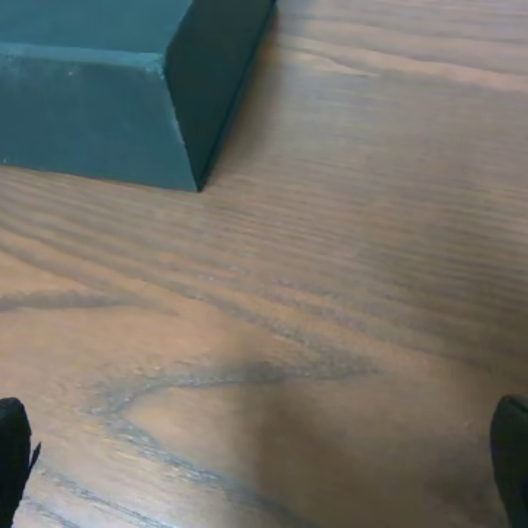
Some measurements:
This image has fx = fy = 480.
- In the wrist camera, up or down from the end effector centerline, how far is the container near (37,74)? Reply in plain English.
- The end-effector-frame vertical offset from the gripper line to the container comes out to 2.4 inches up.
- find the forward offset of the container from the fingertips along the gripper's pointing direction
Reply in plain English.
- The along-axis distance from the fingertips to the container works out to 5.8 inches.
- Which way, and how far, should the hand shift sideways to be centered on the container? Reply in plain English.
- Lining my fingers up with the container takes a sideways move of 3.7 inches to the left.
